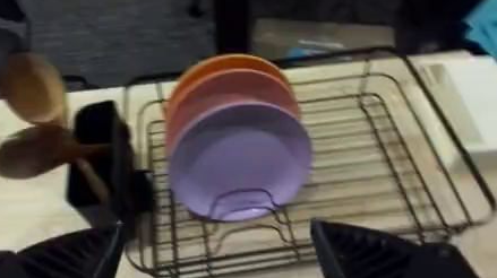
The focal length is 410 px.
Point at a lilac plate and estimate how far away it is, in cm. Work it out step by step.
Position in the image: (241, 155)
Edge pixels: (170, 161), (310, 161)
Size in pixels = 310 − 170 = 140 px
Real size ≈ 17.2 cm
Distance = focal length × real size / size in pixels = 410 × 17.2 / 140 = 50.4 cm
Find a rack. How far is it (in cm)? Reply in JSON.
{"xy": [382, 185], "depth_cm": 57.5}
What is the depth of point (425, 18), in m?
2.174
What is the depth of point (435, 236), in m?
0.527
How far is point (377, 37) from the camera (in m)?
1.968
